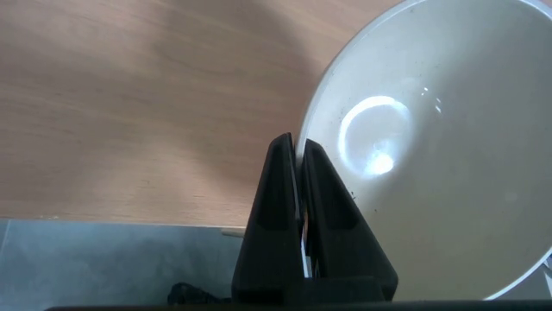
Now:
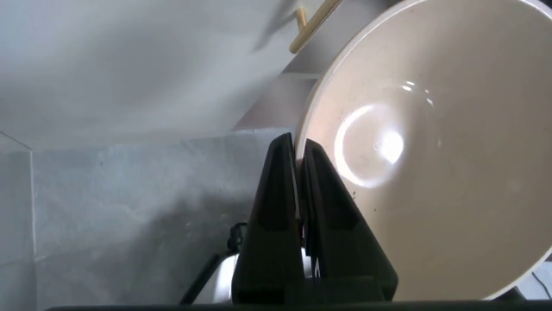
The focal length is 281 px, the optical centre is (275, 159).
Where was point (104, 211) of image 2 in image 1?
[62, 263]
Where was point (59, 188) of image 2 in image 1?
[27, 237]
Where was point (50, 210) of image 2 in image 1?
[12, 256]
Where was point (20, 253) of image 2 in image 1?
out of view
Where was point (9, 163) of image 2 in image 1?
out of view
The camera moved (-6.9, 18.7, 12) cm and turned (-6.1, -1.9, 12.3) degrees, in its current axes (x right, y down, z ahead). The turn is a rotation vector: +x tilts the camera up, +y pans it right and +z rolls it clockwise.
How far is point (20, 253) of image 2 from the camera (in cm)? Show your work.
In image 1: out of view, so can't triangulate
Estimated depth ~ 56.3 cm
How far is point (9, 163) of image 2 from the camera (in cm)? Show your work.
In image 1: out of view, so can't triangulate
Estimated depth ~ 53.7 cm
